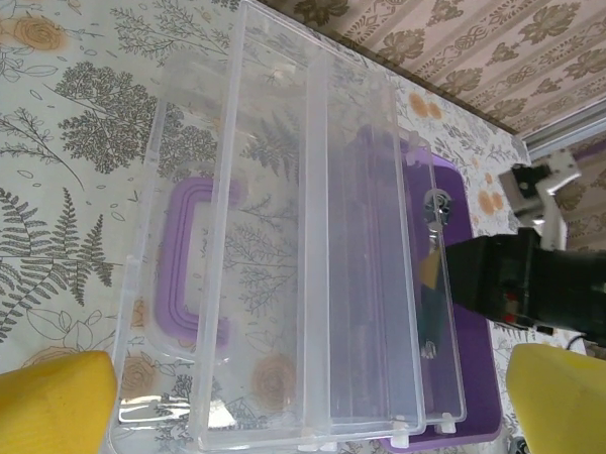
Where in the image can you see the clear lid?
(183, 253)

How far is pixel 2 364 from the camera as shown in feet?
0.701

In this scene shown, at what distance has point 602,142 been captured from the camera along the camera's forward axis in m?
0.715

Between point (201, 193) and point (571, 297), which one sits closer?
point (571, 297)

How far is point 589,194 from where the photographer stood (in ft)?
2.365

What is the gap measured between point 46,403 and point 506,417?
52.6 cm

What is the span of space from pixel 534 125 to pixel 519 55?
0.752 ft

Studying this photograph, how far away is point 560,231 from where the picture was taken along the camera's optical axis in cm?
28.6

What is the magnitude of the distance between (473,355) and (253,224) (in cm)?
23.3

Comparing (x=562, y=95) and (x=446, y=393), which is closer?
(x=446, y=393)

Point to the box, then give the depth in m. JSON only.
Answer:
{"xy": [462, 405], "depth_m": 0.272}

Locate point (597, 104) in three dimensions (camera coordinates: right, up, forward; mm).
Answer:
(530, 221, 698)

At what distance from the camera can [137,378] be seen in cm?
25.1

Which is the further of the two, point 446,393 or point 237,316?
point 237,316

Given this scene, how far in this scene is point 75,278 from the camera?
0.809 ft

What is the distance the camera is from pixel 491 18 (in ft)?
1.665

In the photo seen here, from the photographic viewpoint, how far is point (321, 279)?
21.0cm

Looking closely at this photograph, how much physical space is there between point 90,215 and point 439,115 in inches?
20.12

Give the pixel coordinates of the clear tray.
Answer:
(371,284)

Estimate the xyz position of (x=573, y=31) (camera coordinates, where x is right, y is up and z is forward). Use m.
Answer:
(0.377, 0.273, 0.540)
